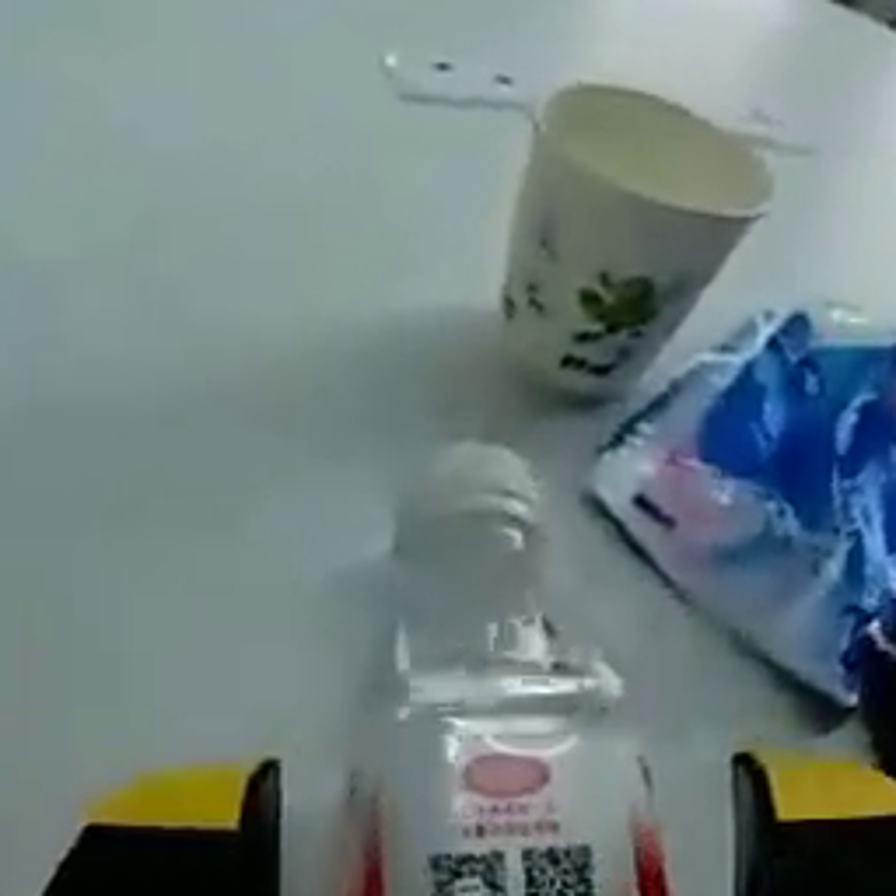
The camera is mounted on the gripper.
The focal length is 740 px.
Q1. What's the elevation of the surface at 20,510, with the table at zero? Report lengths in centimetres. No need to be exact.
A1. 0 centimeters

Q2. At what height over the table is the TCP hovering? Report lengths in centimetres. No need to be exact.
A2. 4 centimeters

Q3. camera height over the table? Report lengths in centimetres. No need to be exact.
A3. 16 centimeters

